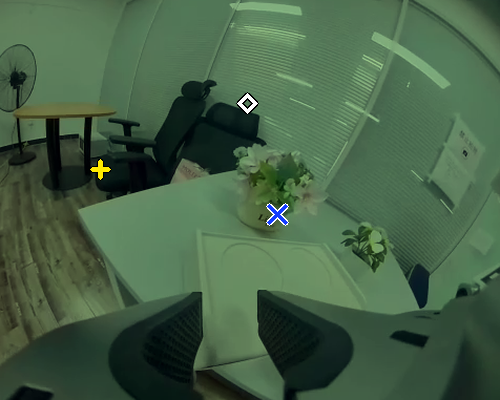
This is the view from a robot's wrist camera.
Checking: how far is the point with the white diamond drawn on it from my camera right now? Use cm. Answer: 99.9
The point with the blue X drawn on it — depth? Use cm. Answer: 36.9
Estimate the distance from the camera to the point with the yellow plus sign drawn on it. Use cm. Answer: 73.9
